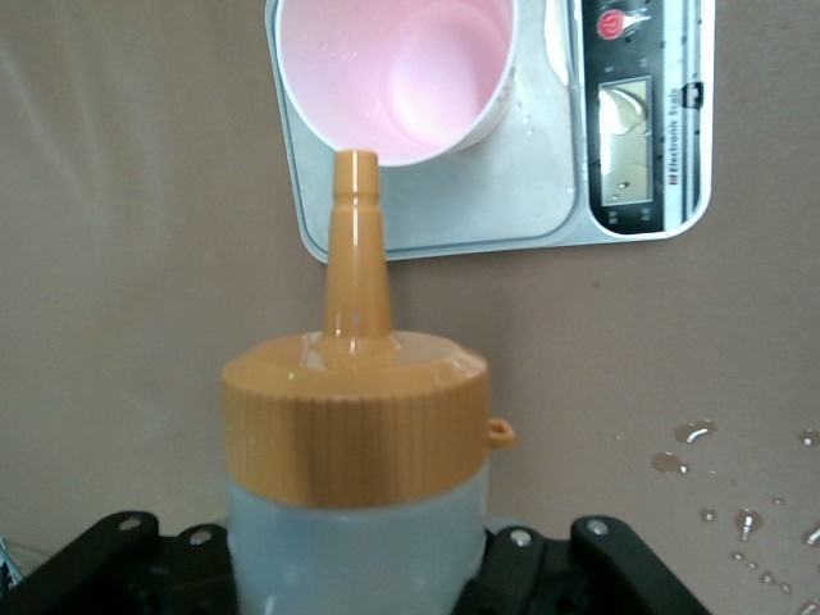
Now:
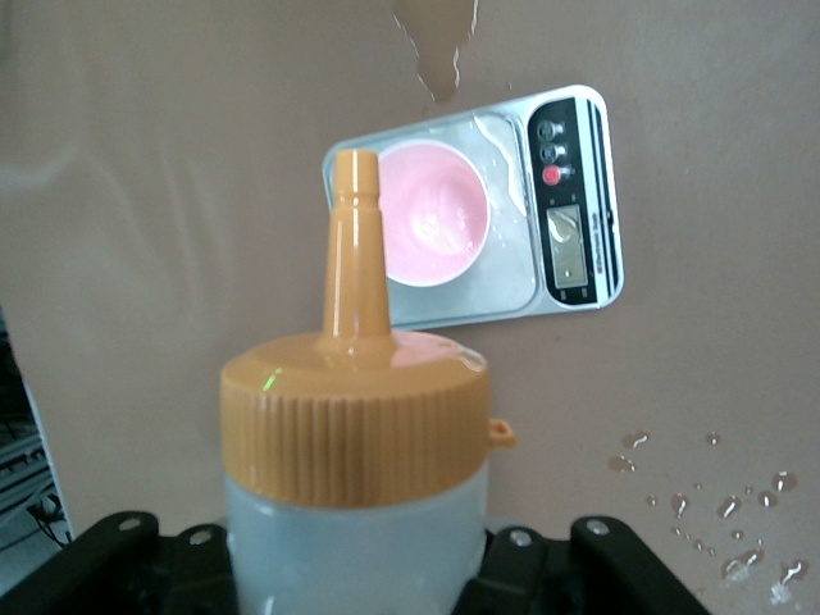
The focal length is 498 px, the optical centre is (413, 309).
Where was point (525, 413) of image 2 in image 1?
[541, 386]
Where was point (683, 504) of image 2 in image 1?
[750, 522]
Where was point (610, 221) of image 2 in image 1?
[698, 102]
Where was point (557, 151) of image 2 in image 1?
out of view
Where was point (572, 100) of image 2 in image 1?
out of view
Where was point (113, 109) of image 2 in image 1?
out of view
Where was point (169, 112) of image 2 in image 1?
out of view
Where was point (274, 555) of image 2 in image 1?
on the gripper
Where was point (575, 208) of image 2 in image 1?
[645, 81]
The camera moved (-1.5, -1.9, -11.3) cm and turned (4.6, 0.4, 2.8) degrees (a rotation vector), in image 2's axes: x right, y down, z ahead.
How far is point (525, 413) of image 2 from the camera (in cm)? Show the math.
In image 1: (541, 386)
Lens distortion: small
Corrected for the turn = (541, 386) rotated by (-4.6, -0.4, -2.8) degrees = (544, 421)
Parallax in x = 544 - 525 = 19 px
Pixels from centre = 544 - 413 = 131 px
Depth = (focal length * move right - pixels from centre * move ahead) / parallax = (498 * (-1.5) - 131 * (-11.3)) / 19 = (-747 - (-1480.3)) / 19 = 733.3 / 19 = 38.6 cm
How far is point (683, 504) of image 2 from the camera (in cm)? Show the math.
In image 1: (750, 522)
Lens distortion: small
Corrected for the turn = (750, 522) rotated by (-4.6, -0.4, -2.8) degrees = (769, 552)
Parallax in x = 769 - 683 = 86 px
Pixels from centre = 769 - 413 = 356 px
Depth = (focal length * move right - pixels from centre * move ahead) / parallax = (498 * (-1.5) - 356 * (-11.3)) / 86 = (-747 - (-4022.8)) / 86 = 3275.8 / 86 = 38.1 cm
